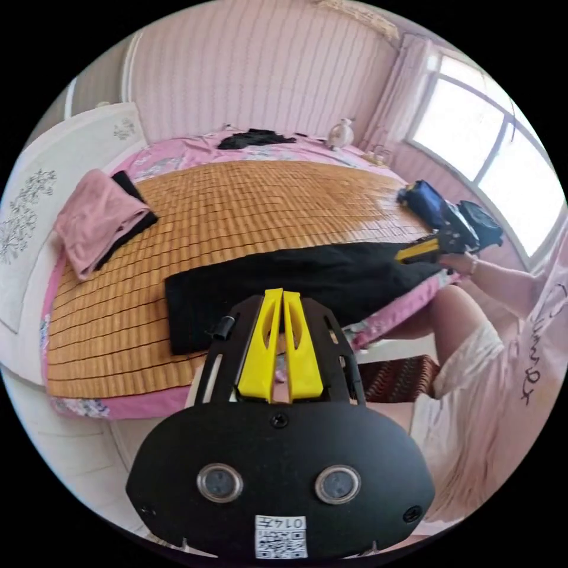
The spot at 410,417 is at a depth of 24 centimeters.
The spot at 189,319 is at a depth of 33 centimeters.
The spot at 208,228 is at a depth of 49 centimeters.
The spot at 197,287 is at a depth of 37 centimeters.
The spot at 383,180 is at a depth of 118 centimeters.
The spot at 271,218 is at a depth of 56 centimeters.
